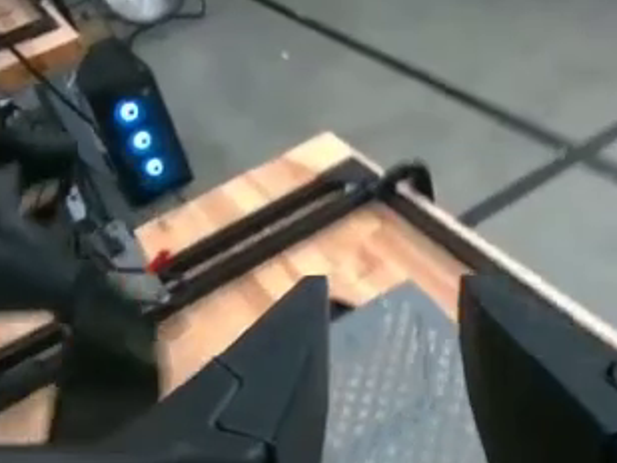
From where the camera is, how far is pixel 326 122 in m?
2.64

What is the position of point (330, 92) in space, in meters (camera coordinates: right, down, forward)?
(0.100, -0.611, 2.827)

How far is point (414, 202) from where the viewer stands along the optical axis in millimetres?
777

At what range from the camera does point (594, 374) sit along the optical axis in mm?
70

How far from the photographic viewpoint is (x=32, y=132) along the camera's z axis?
35.6 cm

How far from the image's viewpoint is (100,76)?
2193 millimetres

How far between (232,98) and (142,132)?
0.80 metres

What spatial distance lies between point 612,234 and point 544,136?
0.55m

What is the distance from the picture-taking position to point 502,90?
2.54m

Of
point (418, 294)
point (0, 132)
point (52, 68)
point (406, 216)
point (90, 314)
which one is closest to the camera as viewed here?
point (90, 314)

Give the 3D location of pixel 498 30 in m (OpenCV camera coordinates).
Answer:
(0.885, -0.935, 2.932)

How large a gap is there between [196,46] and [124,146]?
1466 mm

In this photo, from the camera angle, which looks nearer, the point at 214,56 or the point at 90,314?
the point at 90,314

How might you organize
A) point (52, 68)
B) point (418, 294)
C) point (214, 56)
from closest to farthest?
1. point (418, 294)
2. point (52, 68)
3. point (214, 56)

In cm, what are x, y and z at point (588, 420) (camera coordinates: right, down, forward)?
(2.8, 1.9, 6.4)

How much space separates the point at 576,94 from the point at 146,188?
1649mm

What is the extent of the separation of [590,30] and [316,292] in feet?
10.03

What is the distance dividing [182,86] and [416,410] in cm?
297.7

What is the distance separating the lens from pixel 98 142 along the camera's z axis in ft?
6.83

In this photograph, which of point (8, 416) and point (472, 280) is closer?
point (472, 280)

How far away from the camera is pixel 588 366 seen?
0.236ft

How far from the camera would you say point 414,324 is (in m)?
0.46

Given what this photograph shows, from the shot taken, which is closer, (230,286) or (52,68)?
(230,286)
